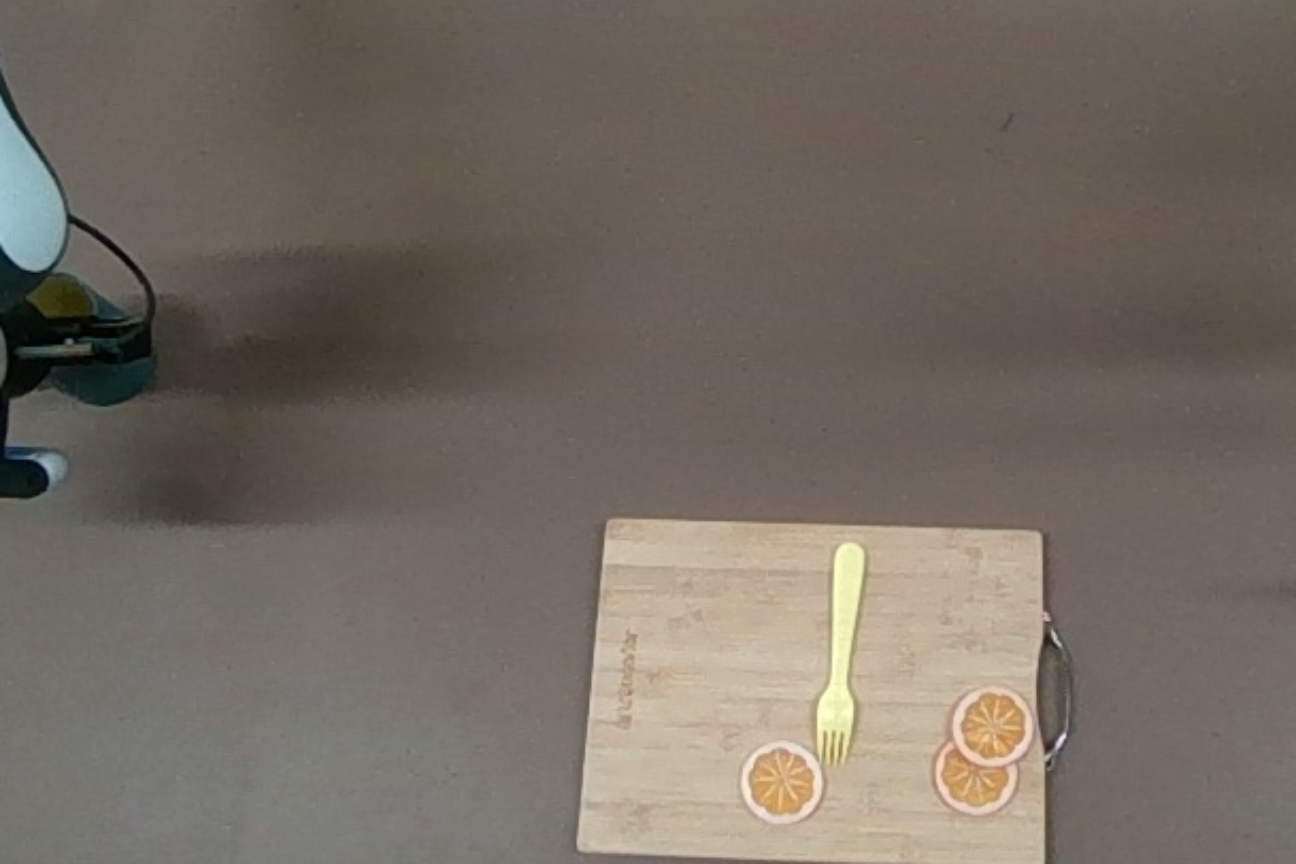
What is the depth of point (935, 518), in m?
1.072
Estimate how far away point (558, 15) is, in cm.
123.4
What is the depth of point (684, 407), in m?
1.113
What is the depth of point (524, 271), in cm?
115.3
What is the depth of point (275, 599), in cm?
106.2
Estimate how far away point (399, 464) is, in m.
1.100
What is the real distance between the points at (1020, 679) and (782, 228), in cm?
40.8
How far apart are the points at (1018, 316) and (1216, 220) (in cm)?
18.5
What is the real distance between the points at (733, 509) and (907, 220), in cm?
28.0
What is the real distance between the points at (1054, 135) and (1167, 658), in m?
0.437
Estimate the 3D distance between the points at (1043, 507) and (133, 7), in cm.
90.6
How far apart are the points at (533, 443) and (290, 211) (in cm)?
30.1
